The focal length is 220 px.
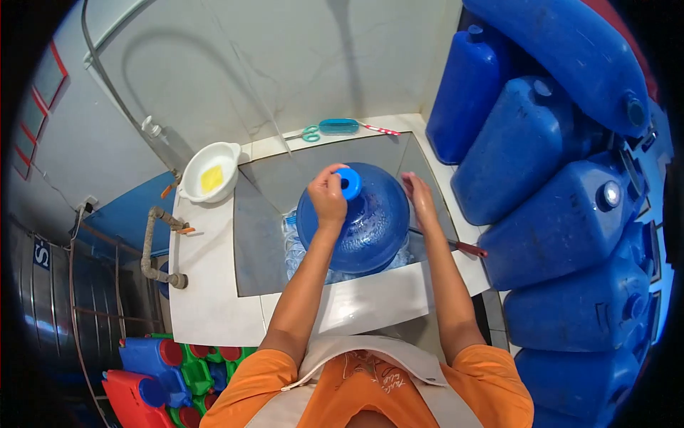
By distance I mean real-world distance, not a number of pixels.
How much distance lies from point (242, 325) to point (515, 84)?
0.781 m

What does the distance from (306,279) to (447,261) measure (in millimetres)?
253

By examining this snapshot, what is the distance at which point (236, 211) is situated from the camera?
59.2 cm

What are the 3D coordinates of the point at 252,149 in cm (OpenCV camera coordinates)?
(-31.7, -21.4, 66.0)

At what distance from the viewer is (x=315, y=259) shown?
344 mm

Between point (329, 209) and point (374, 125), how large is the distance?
440 millimetres

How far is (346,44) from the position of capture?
435 mm

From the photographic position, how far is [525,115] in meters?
0.246

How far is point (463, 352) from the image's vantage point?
239mm

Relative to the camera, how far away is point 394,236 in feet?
1.477

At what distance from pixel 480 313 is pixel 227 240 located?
0.778 metres

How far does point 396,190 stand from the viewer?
483mm

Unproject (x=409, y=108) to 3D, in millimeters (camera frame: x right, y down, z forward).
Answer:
(214, -360, 670)

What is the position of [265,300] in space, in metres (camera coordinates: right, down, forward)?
(-0.197, 0.210, 0.474)

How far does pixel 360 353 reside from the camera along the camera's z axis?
0.303 m

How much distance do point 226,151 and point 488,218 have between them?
736 millimetres

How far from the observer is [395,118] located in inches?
26.94
